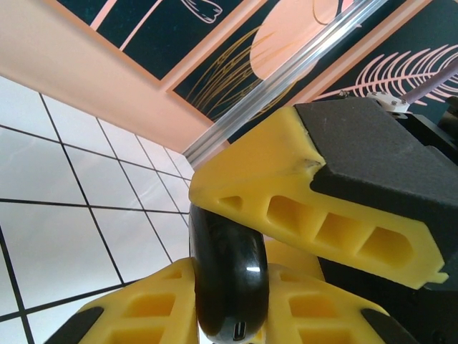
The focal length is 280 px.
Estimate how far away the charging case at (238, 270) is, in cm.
7.5
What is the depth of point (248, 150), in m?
0.08
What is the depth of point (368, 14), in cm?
70.2
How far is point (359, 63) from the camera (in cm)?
69.5
